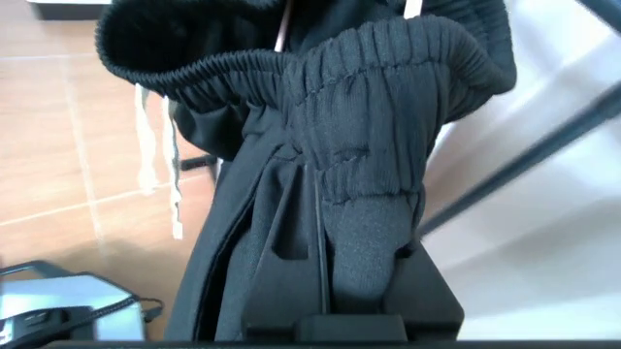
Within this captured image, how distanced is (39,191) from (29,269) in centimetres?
43.5

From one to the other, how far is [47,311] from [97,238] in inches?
15.08

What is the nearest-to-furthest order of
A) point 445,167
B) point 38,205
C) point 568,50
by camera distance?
point 568,50
point 445,167
point 38,205

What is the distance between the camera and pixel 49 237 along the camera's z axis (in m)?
1.062

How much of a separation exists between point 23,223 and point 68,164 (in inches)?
10.23

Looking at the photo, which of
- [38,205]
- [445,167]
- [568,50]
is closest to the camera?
[568,50]

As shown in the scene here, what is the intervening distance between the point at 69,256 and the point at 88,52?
3.295ft

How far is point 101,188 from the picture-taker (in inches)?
47.70

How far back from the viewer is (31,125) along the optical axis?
1.224m

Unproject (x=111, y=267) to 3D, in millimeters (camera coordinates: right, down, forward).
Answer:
(-700, 333, 1106)

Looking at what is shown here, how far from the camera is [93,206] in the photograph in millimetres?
1171

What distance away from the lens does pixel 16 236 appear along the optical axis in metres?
1.024

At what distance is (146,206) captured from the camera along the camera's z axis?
4.122 ft

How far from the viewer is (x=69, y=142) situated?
1.248 meters

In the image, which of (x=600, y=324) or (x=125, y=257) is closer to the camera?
(x=600, y=324)

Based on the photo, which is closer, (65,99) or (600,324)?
(600,324)

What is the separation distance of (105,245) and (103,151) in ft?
1.315

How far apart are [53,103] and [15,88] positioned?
0.148 metres

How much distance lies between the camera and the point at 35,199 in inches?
43.39

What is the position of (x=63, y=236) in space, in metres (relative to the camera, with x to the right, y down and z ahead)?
(-0.853, 0.218, 1.081)

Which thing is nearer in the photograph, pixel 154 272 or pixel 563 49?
pixel 563 49

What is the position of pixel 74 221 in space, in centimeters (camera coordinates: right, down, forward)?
(-84.1, 17.2, 111.7)

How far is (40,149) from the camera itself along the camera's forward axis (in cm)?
119.0
